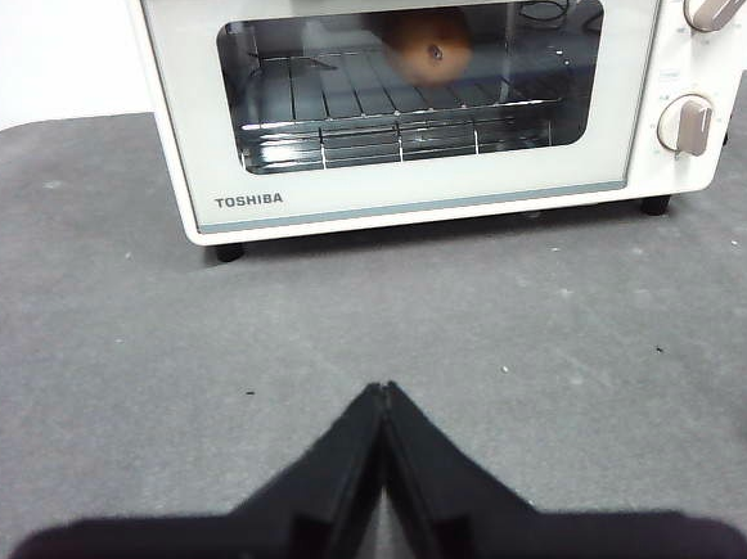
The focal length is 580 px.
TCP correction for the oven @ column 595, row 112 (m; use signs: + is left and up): -0.134, 0.043
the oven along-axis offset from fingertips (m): 0.278
